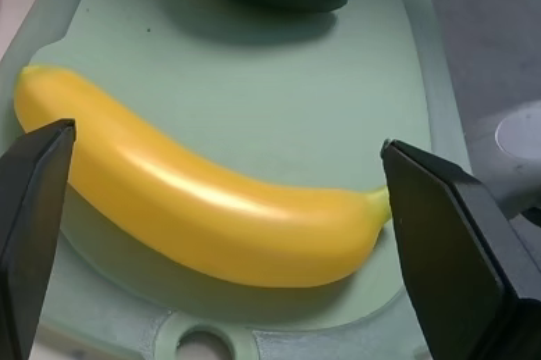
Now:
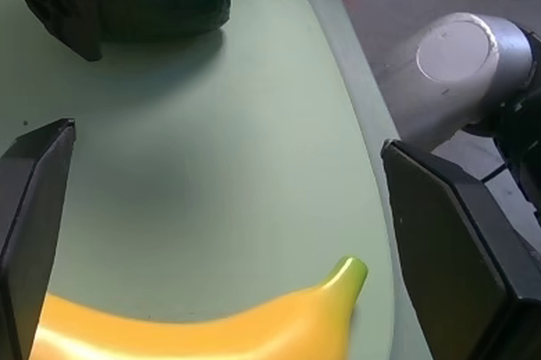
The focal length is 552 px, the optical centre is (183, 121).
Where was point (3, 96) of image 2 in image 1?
[137, 10]
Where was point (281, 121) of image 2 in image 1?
[361, 93]
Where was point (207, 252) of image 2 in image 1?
[272, 163]
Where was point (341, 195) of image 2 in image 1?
hidden
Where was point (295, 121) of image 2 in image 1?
[373, 96]
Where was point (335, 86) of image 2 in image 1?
[416, 83]
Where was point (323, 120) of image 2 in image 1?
[398, 103]
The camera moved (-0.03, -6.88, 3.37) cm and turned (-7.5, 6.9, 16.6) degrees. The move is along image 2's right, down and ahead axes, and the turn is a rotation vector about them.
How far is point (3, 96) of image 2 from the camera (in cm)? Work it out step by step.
Match in image 1: (137, 10)
Lens distortion: small
Corrected for the turn = (137, 10) rotated by (7.5, -6.9, -16.6) degrees = (25, -41)
Shift in y = -41 − 96 = -137 px
Pixels from centre = -41 − 121 = -162 px
Depth = (focal length × move down − pixels from centre × move ahead) ÷ shift = (552 × (-6.88) − (-162) × 3.37) ÷ (-137) = (-3797.76 − (-545.94)) ÷ (-137) = -3251.82 ÷ (-137) = 23.7 cm
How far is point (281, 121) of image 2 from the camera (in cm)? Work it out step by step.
Match in image 1: (361, 93)
Lens distortion: small
Corrected for the turn = (361, 93) rotated by (7.5, -6.9, -16.6) degrees = (268, -18)
Shift in y = -18 − 121 = -139 px
Pixels from centre = -18 − 121 = -139 px
Depth = (focal length × move down − pixels from centre × move ahead) ÷ shift = (552 × (-6.88) − (-139) × 3.37) ÷ (-139) = (-3797.76 − (-468.43)) ÷ (-139) = -3329.33 ÷ (-139) = 24.0 cm
